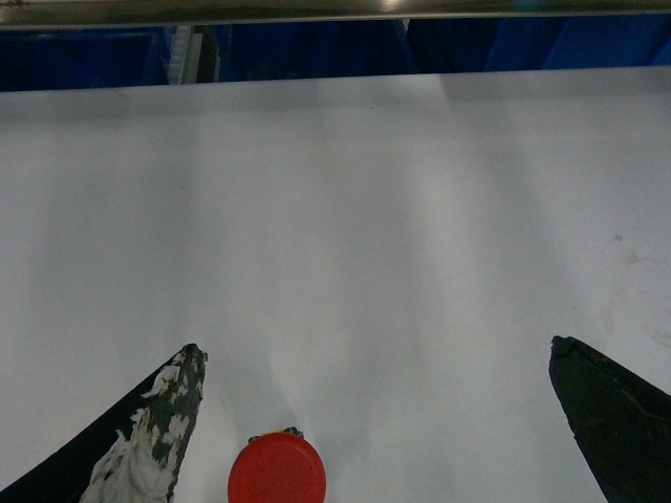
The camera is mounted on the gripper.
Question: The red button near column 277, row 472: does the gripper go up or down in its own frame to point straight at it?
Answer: down

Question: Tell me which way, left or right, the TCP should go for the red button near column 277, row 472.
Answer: left

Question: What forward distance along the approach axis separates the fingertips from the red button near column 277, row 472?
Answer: around 0.021 meters

